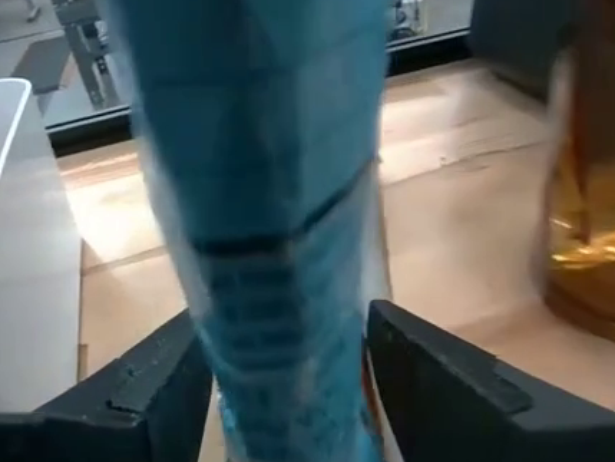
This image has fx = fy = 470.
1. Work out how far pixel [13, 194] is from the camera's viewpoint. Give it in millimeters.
That's 140 mm.
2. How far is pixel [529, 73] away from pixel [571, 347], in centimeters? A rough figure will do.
The distance is about 21 cm.
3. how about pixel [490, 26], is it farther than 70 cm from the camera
No.
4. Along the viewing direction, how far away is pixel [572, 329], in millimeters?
The camera is 172 mm from pixel [572, 329].
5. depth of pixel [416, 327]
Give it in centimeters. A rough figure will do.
9 cm, roughly.
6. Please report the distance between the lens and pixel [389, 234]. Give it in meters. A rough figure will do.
The depth is 0.22 m.
